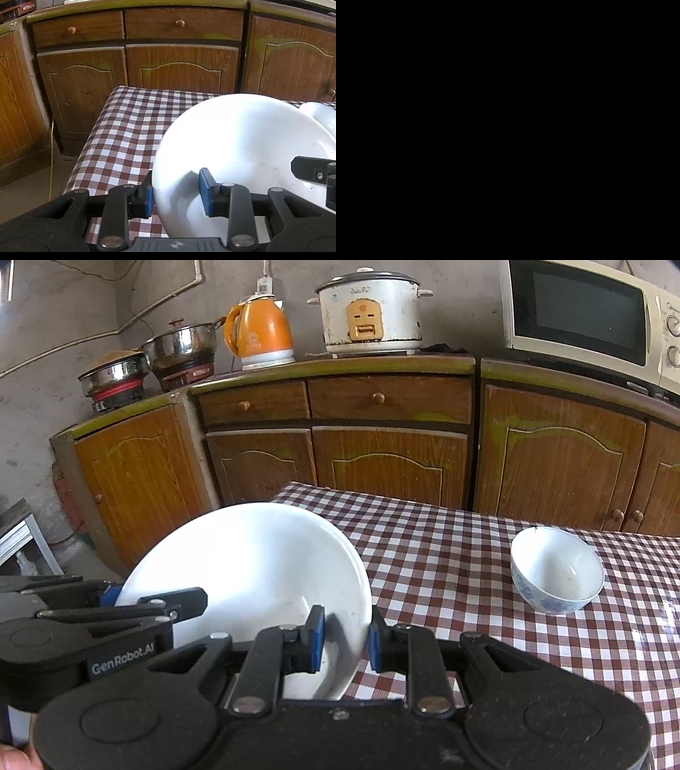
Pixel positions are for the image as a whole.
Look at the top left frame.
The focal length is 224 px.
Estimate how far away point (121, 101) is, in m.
0.53
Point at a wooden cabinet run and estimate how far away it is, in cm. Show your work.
Position in the image: (183, 61)
Opposite edges: (127, 63), (237, 70)
Size in pixels = √((237 − 127)² + (70 − 63)²) = 110 px
Actual size ≈ 36.2 cm
Depth = focal length × actual size ÷ size in pixels = 224 × 36.2 ÷ 110 = 73.7 cm
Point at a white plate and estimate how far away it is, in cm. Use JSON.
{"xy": [242, 148], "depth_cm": 18.1}
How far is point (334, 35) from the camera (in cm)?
56.3
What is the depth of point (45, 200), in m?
0.78
